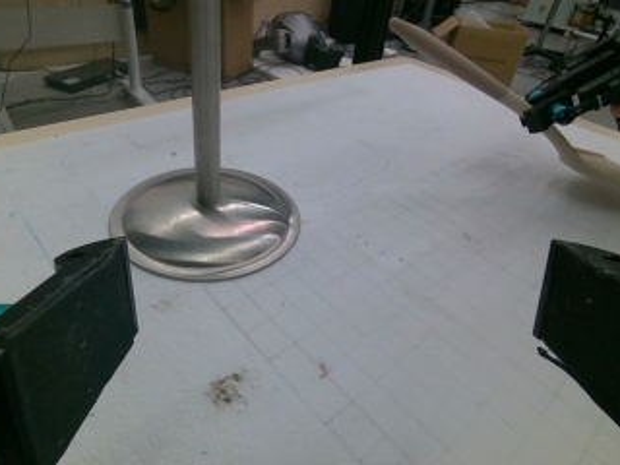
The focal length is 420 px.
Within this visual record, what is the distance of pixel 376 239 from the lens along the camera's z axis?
13.69 inches

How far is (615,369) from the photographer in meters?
0.08

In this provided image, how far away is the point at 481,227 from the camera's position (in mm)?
380

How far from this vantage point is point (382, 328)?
0.899ft

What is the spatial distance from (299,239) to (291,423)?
151 mm

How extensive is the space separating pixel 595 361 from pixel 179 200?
12.18 inches

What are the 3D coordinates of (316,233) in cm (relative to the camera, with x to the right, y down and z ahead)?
(0.5, 0.1, 34.4)

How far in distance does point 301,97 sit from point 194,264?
356mm

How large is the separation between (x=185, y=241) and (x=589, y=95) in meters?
0.36

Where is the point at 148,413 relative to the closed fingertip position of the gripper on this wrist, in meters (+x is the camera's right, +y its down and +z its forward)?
(-0.088, 0.085, 0.097)

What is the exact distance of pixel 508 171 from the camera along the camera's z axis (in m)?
0.47

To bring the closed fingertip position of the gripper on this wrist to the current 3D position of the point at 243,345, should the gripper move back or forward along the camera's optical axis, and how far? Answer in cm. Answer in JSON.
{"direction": "forward", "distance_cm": 13.7}

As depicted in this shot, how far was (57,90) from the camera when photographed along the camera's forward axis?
199.7 centimetres

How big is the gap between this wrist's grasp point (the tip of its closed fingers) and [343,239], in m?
0.23

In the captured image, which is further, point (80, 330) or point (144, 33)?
point (144, 33)

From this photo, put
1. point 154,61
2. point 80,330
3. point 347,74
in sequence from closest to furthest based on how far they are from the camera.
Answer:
point 80,330 < point 347,74 < point 154,61

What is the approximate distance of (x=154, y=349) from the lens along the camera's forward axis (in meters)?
0.24

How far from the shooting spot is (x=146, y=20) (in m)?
2.32

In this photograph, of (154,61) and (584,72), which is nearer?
(584,72)

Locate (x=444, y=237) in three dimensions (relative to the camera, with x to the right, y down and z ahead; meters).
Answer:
(0.113, 0.004, 0.361)

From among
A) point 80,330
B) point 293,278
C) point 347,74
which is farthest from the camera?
point 347,74

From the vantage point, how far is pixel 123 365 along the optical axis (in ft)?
0.75

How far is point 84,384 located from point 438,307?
26.2cm

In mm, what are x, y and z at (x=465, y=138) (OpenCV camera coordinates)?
(193, -117, 530)

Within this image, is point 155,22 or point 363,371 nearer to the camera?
point 363,371

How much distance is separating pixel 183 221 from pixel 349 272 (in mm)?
134

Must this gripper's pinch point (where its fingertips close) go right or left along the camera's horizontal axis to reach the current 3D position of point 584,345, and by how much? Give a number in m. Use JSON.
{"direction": "right", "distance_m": 0.050}
